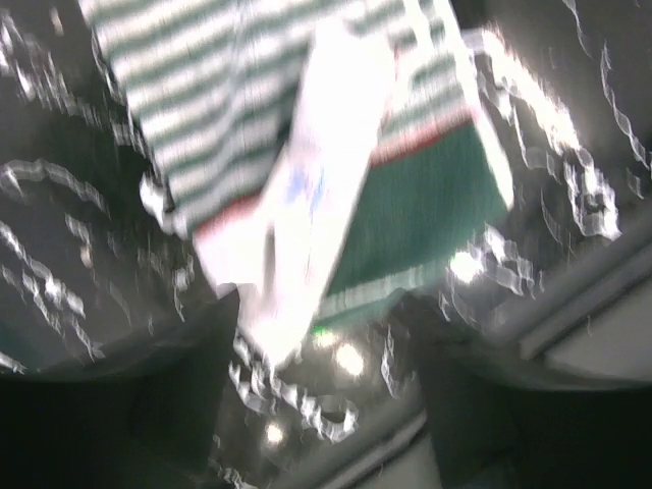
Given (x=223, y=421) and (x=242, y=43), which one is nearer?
(x=242, y=43)

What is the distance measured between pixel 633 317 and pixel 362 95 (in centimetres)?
21.8

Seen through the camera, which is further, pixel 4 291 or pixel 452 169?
pixel 4 291

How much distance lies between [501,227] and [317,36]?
0.478 feet

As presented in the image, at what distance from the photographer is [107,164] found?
221 millimetres

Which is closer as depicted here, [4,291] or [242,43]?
[242,43]

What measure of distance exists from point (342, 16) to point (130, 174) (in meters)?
0.142

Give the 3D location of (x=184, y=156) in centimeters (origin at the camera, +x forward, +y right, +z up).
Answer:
(21.4, -7.7, 5.0)

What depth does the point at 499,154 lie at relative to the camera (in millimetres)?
218

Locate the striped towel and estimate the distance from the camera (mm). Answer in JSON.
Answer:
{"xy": [204, 111], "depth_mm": 205}

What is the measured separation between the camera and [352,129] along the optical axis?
186 millimetres

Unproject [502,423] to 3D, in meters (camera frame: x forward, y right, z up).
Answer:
(0.067, 0.030, -0.030)

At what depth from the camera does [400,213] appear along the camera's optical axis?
0.713 feet

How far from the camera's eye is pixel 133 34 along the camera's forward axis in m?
0.195

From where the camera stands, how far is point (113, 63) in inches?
7.83

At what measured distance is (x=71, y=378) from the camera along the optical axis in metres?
0.062

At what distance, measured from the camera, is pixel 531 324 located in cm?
24.8

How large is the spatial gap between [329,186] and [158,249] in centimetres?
11.2
